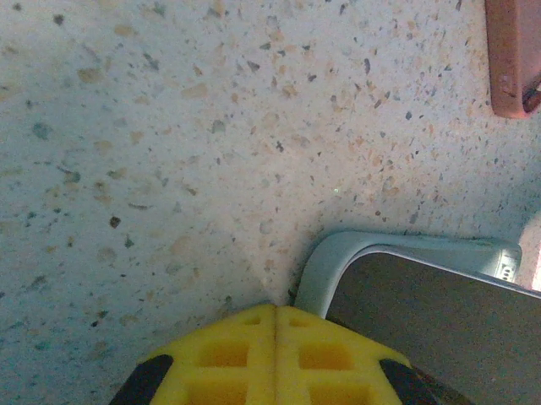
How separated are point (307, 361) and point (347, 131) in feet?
0.199

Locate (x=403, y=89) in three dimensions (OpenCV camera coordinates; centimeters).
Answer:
(4.2, -3.5, 10.2)

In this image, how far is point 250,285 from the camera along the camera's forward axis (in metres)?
0.087

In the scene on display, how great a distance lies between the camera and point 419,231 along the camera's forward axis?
12.8 cm

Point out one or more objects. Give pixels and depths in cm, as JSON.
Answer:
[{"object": "red case", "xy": [514, 52], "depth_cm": 11.8}]

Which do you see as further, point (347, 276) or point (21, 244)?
point (347, 276)

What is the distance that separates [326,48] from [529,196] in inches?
6.77

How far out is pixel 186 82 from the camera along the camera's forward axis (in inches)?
2.57

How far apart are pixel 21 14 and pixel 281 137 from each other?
0.053 meters

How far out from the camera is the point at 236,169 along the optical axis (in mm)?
76

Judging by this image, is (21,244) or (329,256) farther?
(329,256)

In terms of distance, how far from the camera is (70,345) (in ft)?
0.213

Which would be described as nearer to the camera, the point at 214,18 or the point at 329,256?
the point at 214,18

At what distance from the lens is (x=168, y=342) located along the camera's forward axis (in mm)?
77

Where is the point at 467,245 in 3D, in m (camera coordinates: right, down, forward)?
(0.088, 0.019, 0.146)

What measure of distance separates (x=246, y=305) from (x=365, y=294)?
36 mm

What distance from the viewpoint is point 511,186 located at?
16.8cm

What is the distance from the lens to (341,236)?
9.6 cm
